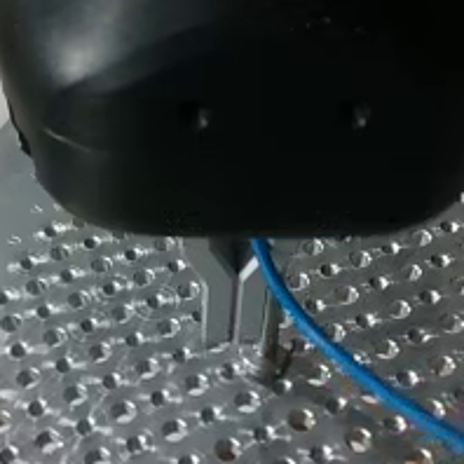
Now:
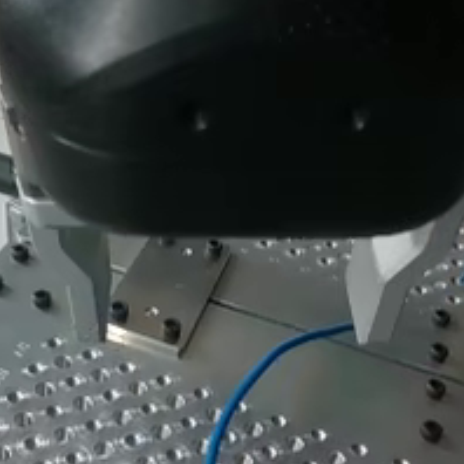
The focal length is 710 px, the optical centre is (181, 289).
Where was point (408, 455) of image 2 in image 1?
out of view
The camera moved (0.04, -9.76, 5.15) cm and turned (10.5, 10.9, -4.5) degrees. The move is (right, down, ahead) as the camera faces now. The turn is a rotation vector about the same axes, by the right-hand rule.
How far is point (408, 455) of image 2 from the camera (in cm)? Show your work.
In image 1: out of view, so can't triangulate
Depth by eye: about 34.0 cm
